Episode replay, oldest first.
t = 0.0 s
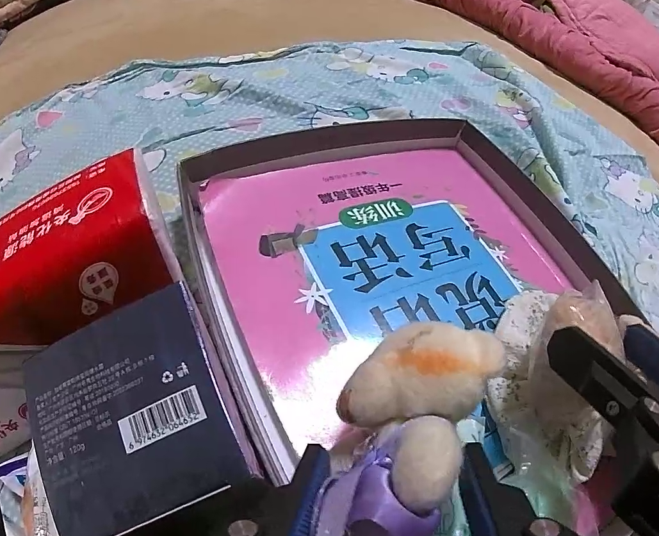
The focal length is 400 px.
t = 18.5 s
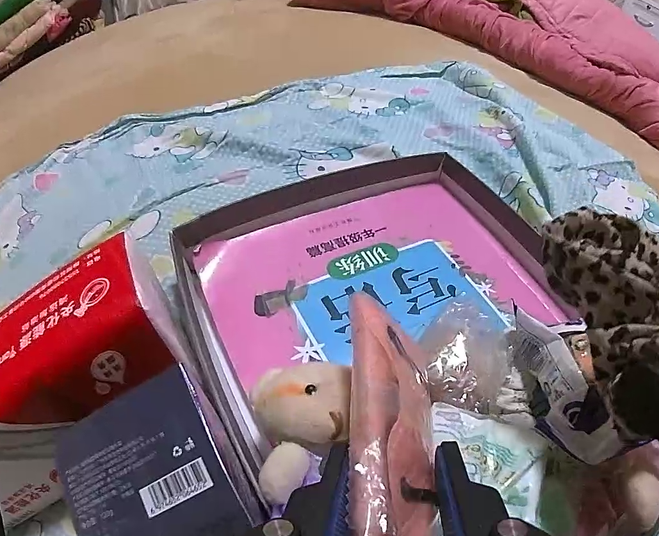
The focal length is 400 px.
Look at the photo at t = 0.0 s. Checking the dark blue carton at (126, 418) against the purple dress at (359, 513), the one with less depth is the purple dress.
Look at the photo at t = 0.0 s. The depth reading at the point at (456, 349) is 4.6 inches.
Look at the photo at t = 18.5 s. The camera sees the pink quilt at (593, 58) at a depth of 20.6 inches.
